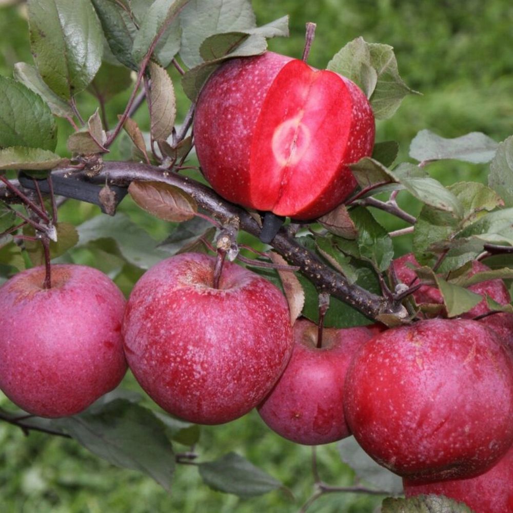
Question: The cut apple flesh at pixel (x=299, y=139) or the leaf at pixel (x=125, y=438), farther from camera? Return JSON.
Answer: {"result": "leaf"}

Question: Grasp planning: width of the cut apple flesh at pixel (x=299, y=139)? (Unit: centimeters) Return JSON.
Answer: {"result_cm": 3.8}

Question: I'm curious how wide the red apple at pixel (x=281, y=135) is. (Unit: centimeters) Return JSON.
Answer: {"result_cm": 7.5}

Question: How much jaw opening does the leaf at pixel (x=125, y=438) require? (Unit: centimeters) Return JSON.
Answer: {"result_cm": 3.5}

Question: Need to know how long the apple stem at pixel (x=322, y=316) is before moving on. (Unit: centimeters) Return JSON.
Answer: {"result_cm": 2.6}

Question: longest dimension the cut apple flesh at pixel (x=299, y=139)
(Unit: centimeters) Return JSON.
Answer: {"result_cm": 6.2}

